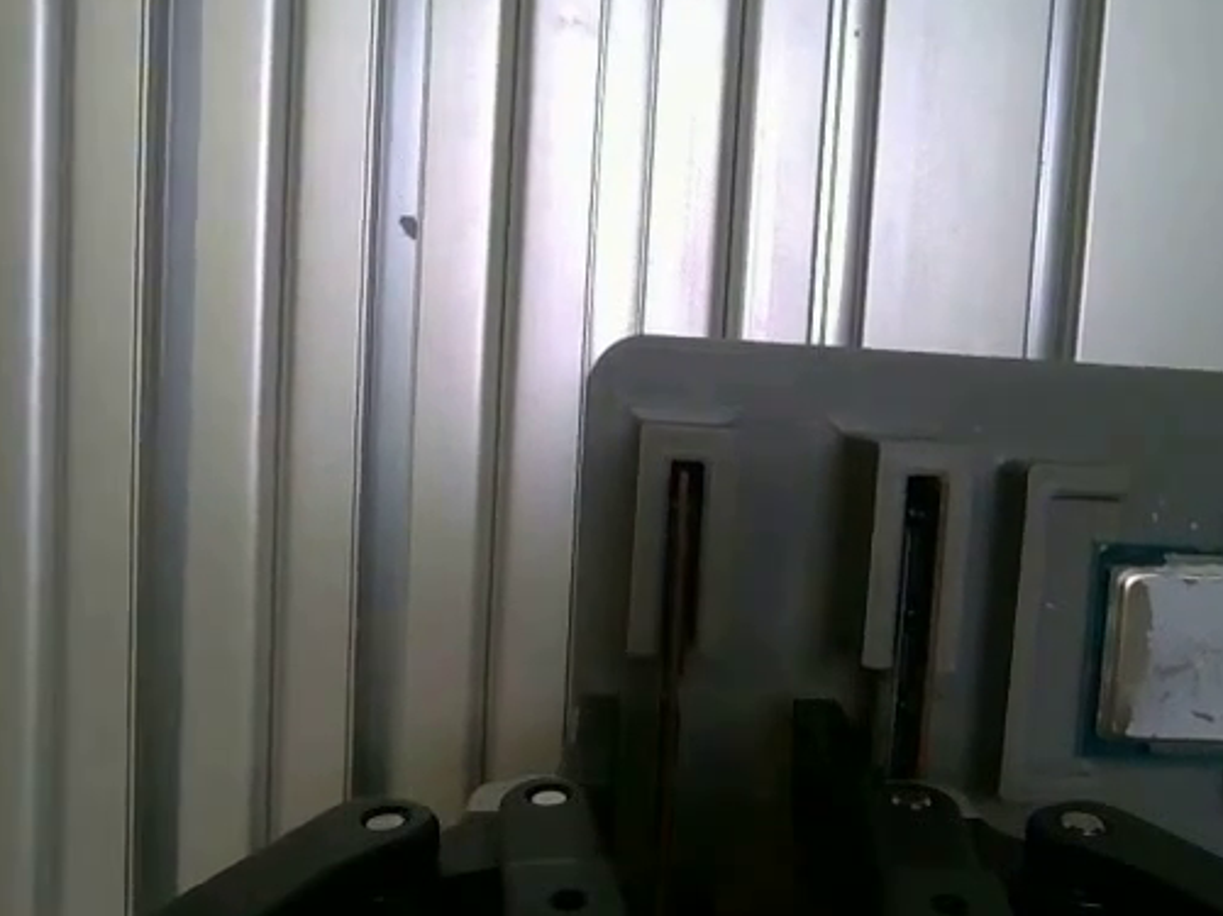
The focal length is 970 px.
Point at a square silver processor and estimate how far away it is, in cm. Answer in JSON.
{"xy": [1199, 631], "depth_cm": 15.8}
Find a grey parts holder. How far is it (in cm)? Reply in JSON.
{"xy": [862, 528], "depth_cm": 15.7}
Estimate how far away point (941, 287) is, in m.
0.172
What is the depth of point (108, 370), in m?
0.171
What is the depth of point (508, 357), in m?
0.172
